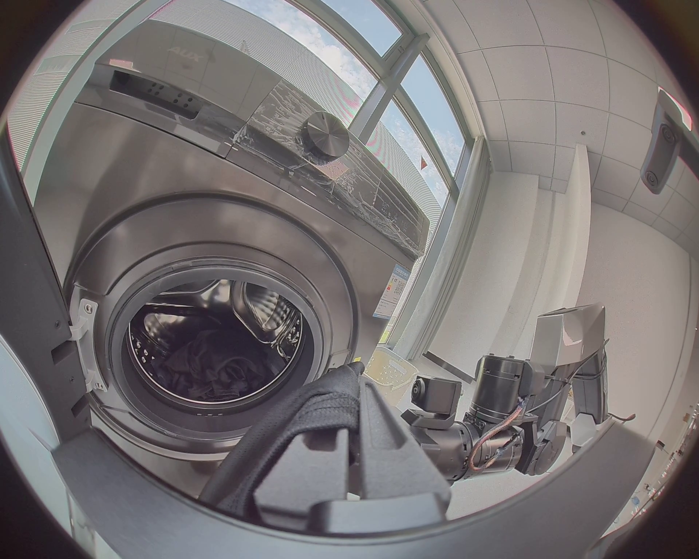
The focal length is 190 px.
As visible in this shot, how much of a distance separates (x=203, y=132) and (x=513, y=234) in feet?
9.202

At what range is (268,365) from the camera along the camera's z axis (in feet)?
1.238

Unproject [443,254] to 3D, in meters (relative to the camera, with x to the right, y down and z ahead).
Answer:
(0.981, -0.252, 1.828)

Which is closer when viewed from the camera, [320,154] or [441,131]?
[320,154]

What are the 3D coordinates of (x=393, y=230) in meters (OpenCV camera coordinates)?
(0.072, -0.079, 0.303)

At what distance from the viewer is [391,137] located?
1.162 metres

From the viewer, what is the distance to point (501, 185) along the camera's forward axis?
77.77 inches

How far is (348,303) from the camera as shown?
311 millimetres

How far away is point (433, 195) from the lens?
5.908 ft

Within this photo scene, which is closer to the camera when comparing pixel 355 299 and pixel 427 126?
pixel 355 299

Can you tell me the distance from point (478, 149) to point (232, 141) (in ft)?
8.736

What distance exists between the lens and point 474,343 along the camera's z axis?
1.949 m

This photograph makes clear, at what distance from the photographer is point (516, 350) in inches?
64.68

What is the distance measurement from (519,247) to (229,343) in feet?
9.131

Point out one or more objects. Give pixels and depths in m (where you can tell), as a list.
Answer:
- clothes (211, 364): 0.305 m
- dark garment (292, 430)

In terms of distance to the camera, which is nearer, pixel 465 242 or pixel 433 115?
pixel 433 115

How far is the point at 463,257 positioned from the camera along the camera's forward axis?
207.9cm

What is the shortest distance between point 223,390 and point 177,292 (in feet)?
0.845
